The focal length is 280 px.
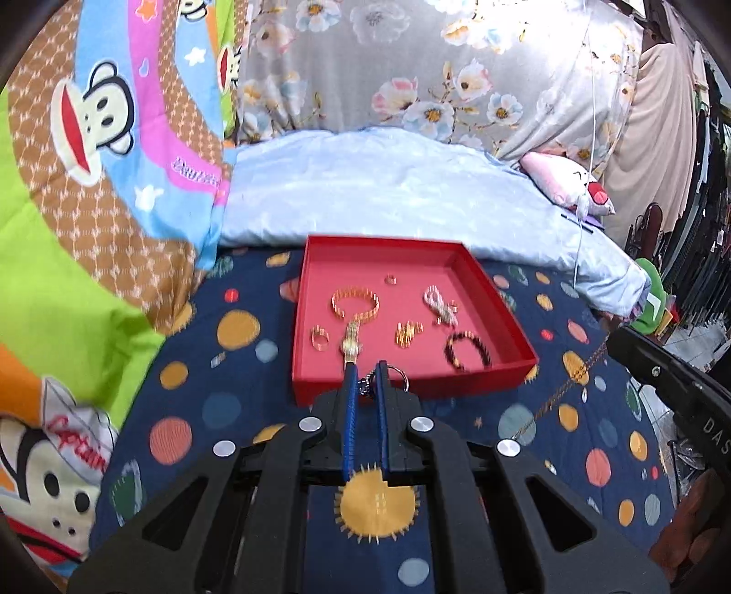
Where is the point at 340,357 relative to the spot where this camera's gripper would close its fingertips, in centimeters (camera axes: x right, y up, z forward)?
(-2.6, -2.8, 16.0)

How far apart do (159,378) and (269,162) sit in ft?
2.153

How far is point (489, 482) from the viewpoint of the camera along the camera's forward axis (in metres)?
0.060

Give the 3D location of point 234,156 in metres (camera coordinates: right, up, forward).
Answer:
(-0.362, 0.389, 0.645)

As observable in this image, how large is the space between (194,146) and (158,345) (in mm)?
447

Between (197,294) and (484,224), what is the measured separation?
0.546 meters

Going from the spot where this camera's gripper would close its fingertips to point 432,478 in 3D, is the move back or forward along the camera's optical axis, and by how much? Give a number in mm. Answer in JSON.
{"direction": "back", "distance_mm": 71}

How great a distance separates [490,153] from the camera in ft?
3.492

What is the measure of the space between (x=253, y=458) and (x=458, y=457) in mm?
58

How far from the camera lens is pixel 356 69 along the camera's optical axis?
806mm

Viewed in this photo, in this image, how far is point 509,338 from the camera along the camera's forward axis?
29.8 centimetres

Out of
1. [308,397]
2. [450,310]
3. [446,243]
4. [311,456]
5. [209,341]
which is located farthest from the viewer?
[446,243]

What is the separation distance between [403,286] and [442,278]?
70 mm

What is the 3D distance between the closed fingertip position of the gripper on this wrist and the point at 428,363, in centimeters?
18.4

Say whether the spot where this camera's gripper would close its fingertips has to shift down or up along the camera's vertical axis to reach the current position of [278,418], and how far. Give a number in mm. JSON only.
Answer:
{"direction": "down", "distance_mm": 75}

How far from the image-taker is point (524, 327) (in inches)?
13.98

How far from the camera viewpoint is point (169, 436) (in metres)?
0.189

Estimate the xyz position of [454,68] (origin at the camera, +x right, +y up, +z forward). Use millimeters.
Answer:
(346, 888, 783)

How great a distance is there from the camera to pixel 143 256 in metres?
0.292

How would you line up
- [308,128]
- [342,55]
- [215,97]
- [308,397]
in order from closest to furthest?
[308,397] → [215,97] → [342,55] → [308,128]

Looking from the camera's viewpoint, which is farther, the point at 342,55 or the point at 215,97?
the point at 342,55

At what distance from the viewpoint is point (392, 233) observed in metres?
0.443

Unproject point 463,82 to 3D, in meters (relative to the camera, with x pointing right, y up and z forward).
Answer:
(0.386, 0.853, 0.824)

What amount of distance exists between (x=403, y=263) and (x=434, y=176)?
466 millimetres

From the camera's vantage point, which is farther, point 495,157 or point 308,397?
point 495,157

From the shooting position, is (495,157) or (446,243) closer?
(446,243)

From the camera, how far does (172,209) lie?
0.350 metres
